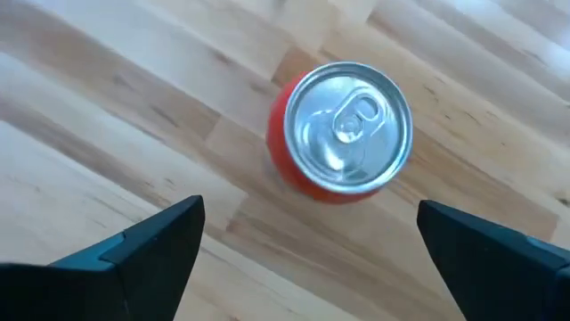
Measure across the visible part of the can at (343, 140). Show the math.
Physical size ~ 5.8 cm
Edge pixels: (313, 70), (368, 196)
Size in the image = sqrt((368 - 313)**2 + (196 - 70)**2) = 137 px
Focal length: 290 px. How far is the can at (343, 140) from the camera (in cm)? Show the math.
Depth = focal length * physical size / size in the image = 290 * 5.8 / 137 = 12.3 cm
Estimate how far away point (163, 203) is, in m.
0.224
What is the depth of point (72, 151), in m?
0.219
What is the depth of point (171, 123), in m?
0.229
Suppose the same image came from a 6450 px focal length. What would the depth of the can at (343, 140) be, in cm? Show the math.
Depth = focal length * physical size / size in the image = 6450 * 5.8 / 137 = 273.1 cm
